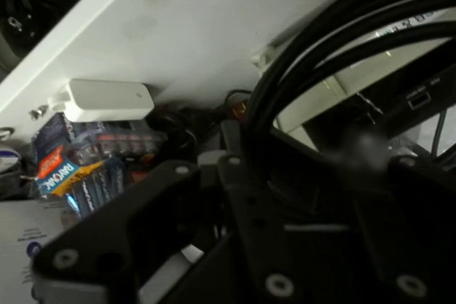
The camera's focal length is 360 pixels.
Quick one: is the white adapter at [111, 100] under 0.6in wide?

Nope.

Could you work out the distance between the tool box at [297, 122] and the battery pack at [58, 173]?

7.1in.

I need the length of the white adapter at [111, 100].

3.1in.

